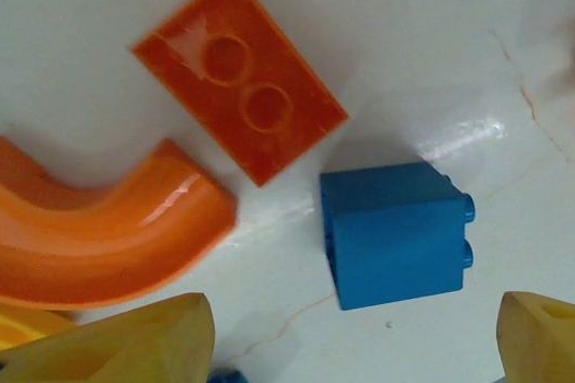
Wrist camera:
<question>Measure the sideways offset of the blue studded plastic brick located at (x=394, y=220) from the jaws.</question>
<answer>Right 1.1 cm</answer>
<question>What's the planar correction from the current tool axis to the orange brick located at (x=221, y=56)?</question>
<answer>Left 3.3 cm; up 4.8 cm</answer>
